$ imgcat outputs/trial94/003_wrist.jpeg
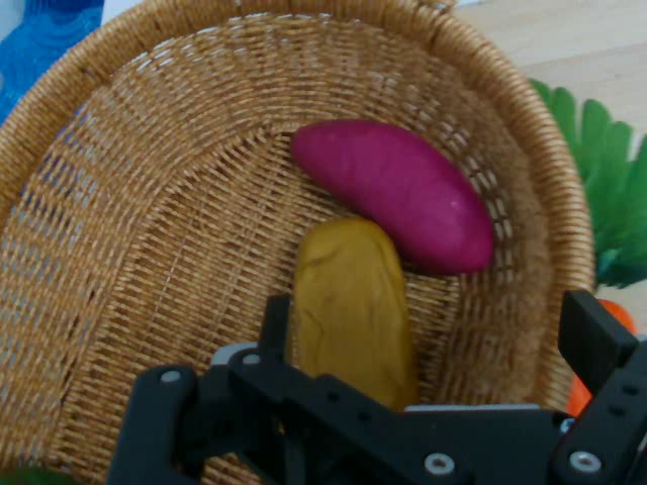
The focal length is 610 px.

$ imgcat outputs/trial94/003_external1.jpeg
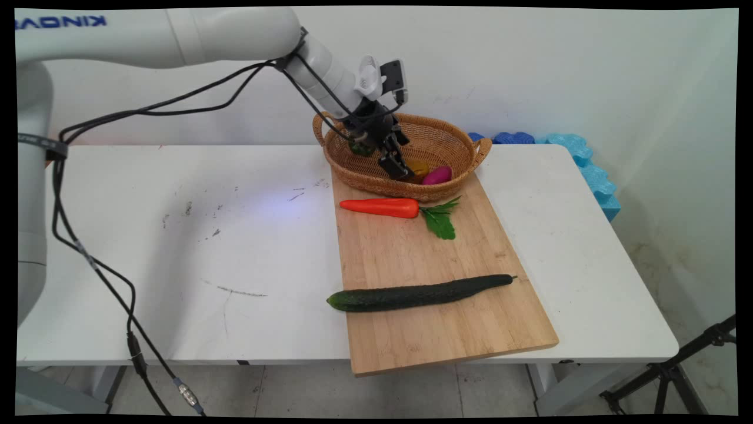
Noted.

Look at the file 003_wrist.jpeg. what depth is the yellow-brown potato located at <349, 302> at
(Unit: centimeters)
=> The yellow-brown potato located at <349, 302> sits about 24.4 cm away.
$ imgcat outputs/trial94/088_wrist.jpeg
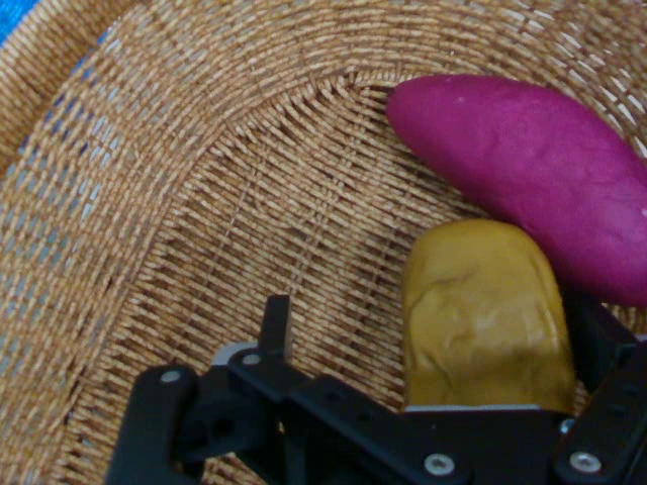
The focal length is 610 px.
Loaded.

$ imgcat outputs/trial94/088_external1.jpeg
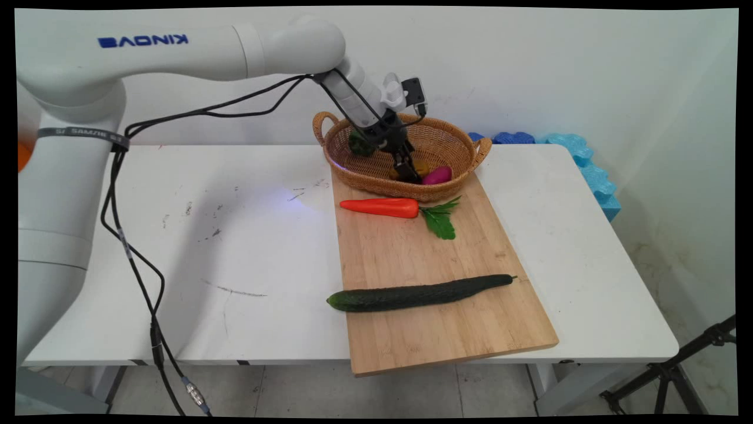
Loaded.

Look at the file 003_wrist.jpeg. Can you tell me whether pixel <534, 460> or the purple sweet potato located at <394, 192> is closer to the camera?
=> Looks like pixel <534, 460>.
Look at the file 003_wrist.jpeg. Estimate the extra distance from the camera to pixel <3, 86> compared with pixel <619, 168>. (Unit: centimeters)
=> 22.1 cm farther.
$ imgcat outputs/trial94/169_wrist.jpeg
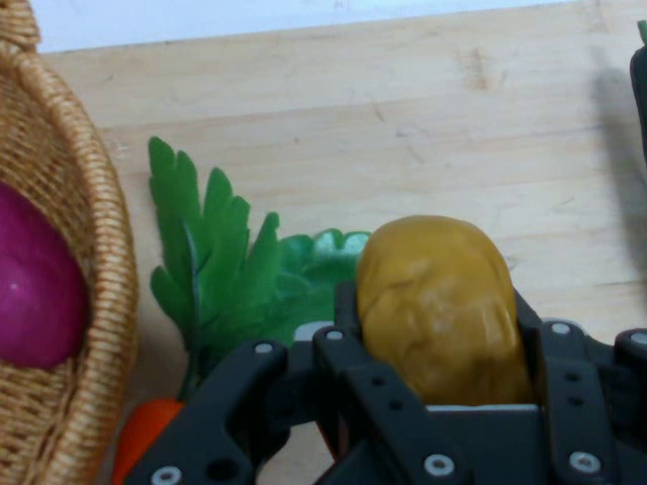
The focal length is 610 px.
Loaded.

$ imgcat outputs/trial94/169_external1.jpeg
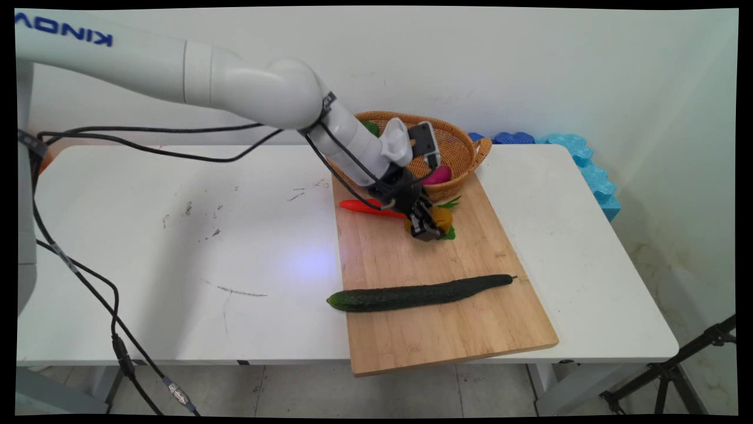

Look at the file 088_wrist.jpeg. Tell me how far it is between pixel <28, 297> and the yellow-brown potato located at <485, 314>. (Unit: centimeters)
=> Roughly 16.9 cm.
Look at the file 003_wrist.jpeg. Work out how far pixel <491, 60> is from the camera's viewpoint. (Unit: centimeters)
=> Pixel <491, 60> sits about 24.4 cm away.
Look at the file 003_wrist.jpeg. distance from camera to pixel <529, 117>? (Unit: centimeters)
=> It's about 23.7 cm away.
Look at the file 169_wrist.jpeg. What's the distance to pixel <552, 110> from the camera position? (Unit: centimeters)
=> It's 28.5 cm away.
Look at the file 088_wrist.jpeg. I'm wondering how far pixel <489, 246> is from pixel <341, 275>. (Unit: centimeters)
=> approx 7.4 cm
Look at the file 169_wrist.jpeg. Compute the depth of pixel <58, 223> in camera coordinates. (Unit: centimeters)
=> 25.2 cm.
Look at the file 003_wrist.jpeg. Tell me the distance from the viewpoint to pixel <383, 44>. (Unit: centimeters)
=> It's 29.0 cm away.
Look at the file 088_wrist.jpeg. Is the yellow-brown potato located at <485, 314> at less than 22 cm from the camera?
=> yes
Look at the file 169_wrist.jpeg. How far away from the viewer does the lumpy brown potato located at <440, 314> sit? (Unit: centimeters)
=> Roughly 14.9 cm from the viewpoint.
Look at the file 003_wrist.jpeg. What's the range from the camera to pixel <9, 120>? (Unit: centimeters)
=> Approximately 28.2 cm.
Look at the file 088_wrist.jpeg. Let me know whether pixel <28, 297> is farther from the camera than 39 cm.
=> no
